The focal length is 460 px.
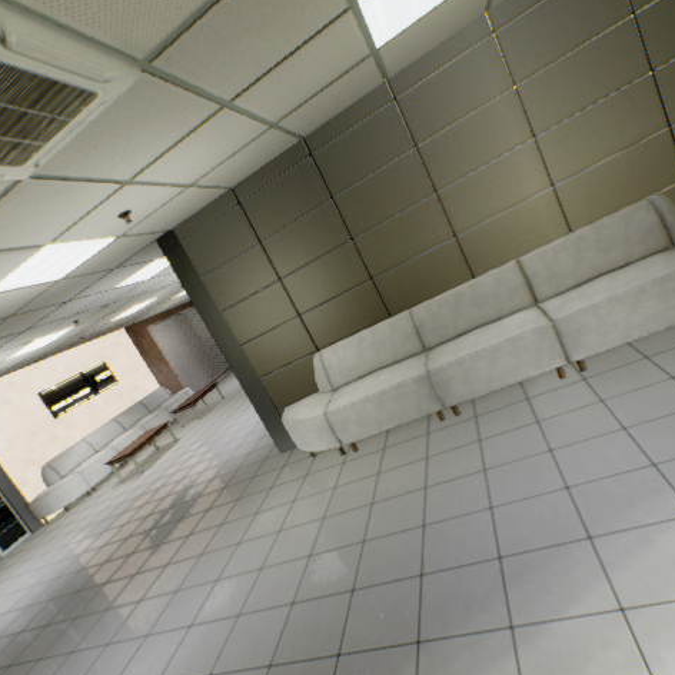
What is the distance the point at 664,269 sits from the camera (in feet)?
13.7

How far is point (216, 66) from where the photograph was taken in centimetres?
277

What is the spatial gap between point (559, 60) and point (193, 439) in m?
8.93

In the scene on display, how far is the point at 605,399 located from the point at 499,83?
3.11 meters

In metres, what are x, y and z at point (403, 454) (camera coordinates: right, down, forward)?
(0.66, 1.19, 4.56)

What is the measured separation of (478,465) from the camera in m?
3.76

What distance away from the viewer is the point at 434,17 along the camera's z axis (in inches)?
157

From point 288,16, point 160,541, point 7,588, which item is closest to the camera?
point 288,16

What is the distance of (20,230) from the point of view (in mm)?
3329

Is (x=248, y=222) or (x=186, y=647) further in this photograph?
(x=248, y=222)

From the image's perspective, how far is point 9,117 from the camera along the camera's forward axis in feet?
6.69

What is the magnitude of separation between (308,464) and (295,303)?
78.1 inches

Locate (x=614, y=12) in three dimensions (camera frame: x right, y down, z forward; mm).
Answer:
(2377, -2786, 4460)

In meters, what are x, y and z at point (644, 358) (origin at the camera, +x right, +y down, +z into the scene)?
(2.65, 0.21, 4.18)

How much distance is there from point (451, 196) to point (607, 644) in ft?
13.7

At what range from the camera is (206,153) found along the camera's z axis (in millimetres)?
3986

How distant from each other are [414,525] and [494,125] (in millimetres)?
3887

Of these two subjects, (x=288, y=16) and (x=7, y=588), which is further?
(x=7, y=588)

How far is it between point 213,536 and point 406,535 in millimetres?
2509

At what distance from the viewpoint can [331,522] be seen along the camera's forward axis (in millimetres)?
3959

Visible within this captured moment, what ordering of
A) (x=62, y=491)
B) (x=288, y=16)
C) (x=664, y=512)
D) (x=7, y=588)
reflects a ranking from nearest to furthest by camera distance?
(x=664, y=512) < (x=288, y=16) < (x=7, y=588) < (x=62, y=491)

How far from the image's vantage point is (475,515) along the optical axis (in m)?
3.18

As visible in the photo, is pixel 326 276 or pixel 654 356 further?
pixel 326 276
